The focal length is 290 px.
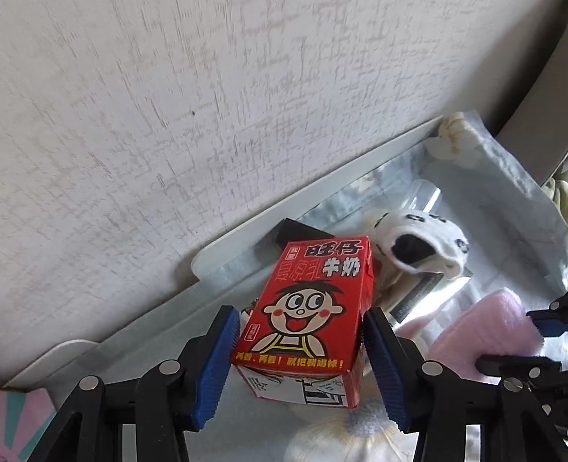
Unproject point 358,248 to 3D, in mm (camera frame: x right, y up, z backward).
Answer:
(37, -8, -141)

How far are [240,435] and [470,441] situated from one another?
7.07 inches

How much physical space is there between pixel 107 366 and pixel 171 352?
2.40 inches

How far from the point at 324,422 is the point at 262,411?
45mm

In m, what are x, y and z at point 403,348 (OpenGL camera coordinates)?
(0.039, -0.038, -0.083)

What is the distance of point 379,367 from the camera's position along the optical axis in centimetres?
8.6

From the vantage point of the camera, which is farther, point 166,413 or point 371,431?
point 371,431

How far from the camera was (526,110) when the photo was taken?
26.4cm

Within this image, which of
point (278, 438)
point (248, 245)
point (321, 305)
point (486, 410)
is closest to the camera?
point (486, 410)

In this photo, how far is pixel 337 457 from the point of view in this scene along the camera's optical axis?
0.152 metres

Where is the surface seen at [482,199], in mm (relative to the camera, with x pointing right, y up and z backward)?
(207, 38, -251)

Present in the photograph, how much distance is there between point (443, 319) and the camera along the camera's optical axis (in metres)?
0.198

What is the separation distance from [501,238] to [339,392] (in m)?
0.257

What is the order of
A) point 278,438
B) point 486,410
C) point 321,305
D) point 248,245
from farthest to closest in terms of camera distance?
point 248,245, point 278,438, point 321,305, point 486,410

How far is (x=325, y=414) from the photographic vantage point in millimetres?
169

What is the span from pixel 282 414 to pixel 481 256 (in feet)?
0.744

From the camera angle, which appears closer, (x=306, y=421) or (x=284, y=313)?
(x=284, y=313)

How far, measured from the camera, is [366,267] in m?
0.131

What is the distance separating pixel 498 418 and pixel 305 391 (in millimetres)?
71

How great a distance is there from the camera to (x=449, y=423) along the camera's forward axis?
4.9cm

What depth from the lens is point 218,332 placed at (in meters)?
0.096

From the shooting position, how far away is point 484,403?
5.6 centimetres
